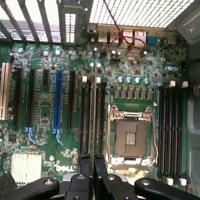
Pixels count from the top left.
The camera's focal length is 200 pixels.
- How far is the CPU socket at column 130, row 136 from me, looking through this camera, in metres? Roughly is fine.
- 0.31 m
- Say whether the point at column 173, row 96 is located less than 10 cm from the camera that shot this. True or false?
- false
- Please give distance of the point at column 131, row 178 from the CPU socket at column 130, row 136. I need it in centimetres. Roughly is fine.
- 6 cm
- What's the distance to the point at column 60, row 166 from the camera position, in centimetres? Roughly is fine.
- 29 cm
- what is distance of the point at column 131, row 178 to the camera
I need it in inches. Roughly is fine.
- 12 in
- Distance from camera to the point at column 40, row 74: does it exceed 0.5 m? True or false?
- false
